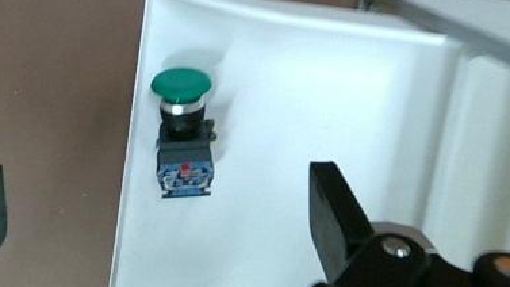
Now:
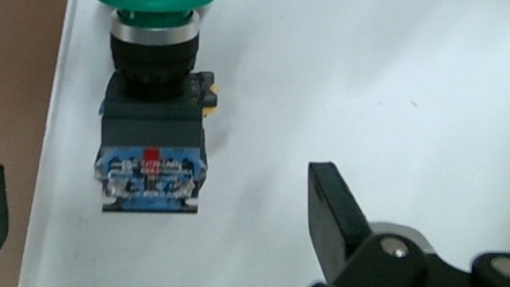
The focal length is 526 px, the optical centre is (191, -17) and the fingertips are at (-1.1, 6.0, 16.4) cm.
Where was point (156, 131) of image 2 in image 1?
[187, 155]
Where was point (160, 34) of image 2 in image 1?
[185, 108]
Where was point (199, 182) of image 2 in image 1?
[210, 178]
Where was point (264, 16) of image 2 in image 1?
[240, 89]
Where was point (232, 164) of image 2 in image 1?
[227, 166]
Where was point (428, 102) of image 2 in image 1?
[332, 127]
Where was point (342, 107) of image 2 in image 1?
[285, 132]
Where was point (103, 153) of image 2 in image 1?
[160, 168]
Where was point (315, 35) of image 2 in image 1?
[269, 96]
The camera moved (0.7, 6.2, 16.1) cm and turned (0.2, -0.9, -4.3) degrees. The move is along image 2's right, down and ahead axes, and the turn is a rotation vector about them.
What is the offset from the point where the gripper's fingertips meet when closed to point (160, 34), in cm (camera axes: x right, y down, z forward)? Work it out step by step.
Same point in image 1: (185, 108)
Lens distortion: small
Without the rotation = (185, 108) rotated by (-0.2, 0.9, 4.3) degrees = (184, 109)
Parallax in y = 109 - 34 = 75 px
Pixels from centre = 109 - (-17) = 126 px
Depth = (focal length × move down - pixels from centre × move ahead) / parallax = (526 × 6.2 - 126 × 16.1) / 75 = (3261.2 - 2028.6) / 75 = 1232.6 / 75 = 16.4 cm
Right of the camera = (x - centre x) × depth / focal length = (160 - 191) × 16.4 / 526 = -1.0 cm
Down from the camera = (y - centre y) × depth / focal length = (34 - (-17)) × 16.4 / 526 = 1.6 cm
Offset = (right, down, depth) - fingertips = (-1.0, 1.6, 16.4) - (-1.1, 6.0, 16.4) = (0.1, -4.4, 0.0) cm
Between the fingers? no
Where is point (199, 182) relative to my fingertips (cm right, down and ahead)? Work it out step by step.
Same point in image 1: (210, 178)
Lens distortion: small
Without the rotation = (210, 178) rotated by (-0.2, 0.9, 4.3) degrees = (204, 181)
Parallax in x = 204 - 199 = 5 px, too small to triangulate
Depth ≈ 16.4 cm
Right of the camera = (x - centre x) × depth / focal length = (199 - 191) × 16.4 / 526 = 0.2 cm
Down from the camera = (y - centre y) × depth / focal length = (182 - (-17)) × 16.4 / 526 = 6.2 cm
Offset = (right, down, depth) - fingertips = (0.2, 6.2, 16.4) - (-1.1, 6.0, 16.4) = (1.3, 0.2, 0.0) cm
Between the fingers? yes
